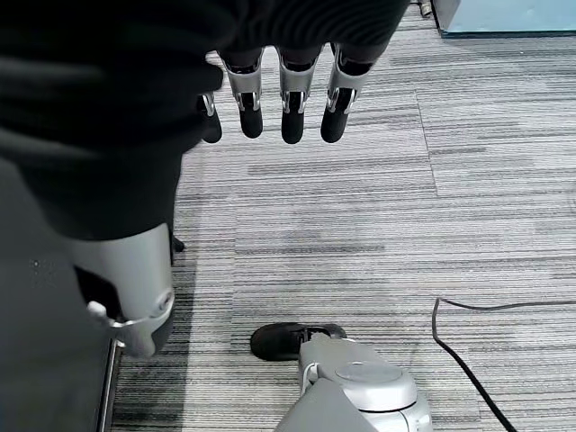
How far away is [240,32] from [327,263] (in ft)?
1.901

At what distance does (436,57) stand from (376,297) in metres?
0.669

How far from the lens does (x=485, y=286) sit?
577mm

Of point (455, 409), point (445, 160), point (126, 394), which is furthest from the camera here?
point (445, 160)

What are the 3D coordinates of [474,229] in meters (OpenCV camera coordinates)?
(0.429, 0.000, 0.615)

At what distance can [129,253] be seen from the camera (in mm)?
70

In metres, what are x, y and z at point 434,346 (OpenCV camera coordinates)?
(0.306, 0.223, 0.551)

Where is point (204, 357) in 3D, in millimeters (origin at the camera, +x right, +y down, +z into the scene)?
(-139, 260, 587)

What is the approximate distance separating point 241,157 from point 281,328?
416mm

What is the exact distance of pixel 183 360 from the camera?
0.589m

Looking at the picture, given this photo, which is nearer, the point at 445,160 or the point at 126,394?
the point at 126,394

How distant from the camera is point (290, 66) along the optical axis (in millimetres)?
140

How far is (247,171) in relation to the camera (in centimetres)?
70.5

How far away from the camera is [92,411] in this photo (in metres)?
0.329

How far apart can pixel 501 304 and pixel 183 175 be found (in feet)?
2.432

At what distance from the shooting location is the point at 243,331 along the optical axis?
1.948 ft

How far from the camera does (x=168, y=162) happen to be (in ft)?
0.211

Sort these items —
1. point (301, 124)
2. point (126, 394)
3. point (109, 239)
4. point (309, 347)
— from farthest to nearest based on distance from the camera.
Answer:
point (126, 394) → point (309, 347) → point (301, 124) → point (109, 239)

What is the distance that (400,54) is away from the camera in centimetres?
78.7

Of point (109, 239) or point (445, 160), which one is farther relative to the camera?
point (445, 160)

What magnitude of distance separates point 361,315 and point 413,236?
0.678 ft

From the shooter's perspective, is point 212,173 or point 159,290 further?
point 212,173

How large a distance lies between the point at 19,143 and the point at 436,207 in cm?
71.6
